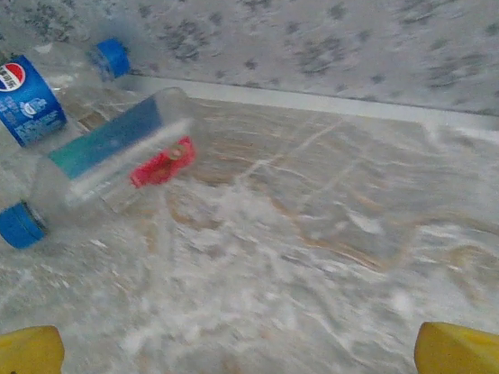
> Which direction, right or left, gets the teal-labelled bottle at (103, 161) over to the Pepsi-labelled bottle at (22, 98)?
left
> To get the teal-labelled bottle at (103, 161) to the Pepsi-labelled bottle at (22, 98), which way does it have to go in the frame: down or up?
up
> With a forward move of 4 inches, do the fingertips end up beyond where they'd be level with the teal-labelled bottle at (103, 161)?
no
